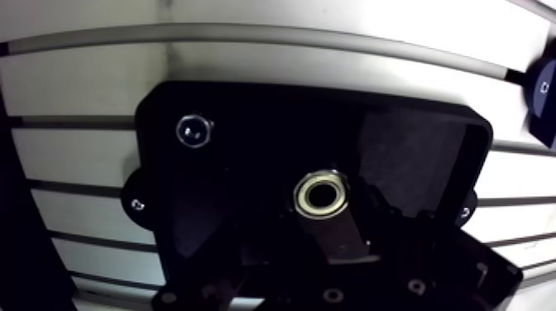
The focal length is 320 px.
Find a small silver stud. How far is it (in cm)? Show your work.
Location: (193, 131)
Edges: (176, 128), (210, 134)
Span in the image = sqrt((210 - 176)^2 + (134 - 128)^2) = 35 px
Real span ≈ 1.7 cm
Distance = focal length * real span / span in the image = 320 * 1.7 / 35 = 15.5 cm
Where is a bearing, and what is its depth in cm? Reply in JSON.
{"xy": [321, 193], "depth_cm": 17.7}
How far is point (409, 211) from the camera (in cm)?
19.5
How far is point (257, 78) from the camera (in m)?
0.16
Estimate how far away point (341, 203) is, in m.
0.18
